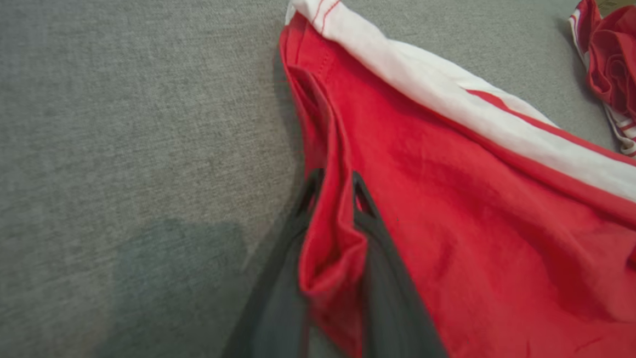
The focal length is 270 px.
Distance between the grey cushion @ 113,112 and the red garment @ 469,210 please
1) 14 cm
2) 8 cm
1

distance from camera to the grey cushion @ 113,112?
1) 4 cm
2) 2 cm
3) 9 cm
3

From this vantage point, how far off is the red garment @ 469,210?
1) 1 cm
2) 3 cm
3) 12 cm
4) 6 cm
3

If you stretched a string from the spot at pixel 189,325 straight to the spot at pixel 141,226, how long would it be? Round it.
3 cm

